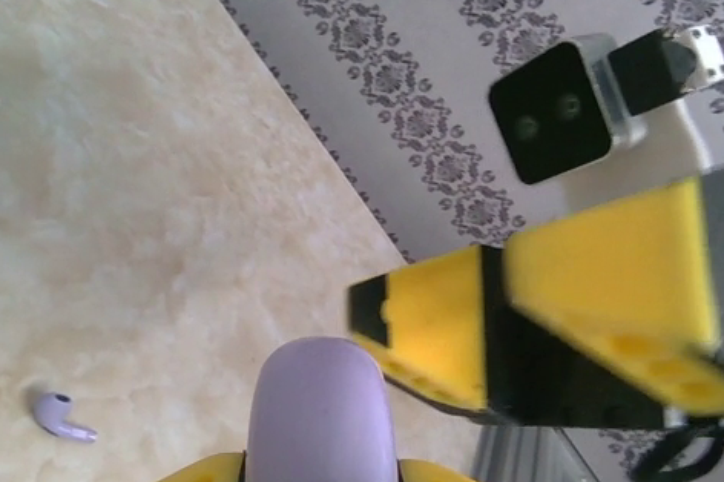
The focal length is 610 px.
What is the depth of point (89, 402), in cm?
29.0
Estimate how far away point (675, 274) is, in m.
0.116
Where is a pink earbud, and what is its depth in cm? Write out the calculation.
Position in the image: (49, 407)
Edges: (41, 395), (76, 440)
Apparent size = √((76 - 41)² + (440 - 395)²) = 57 px
True size ≈ 2.6 cm
Depth = focal length × true size / apparent size = 610 × 2.6 / 57 = 27.8 cm
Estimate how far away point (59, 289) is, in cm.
30.7
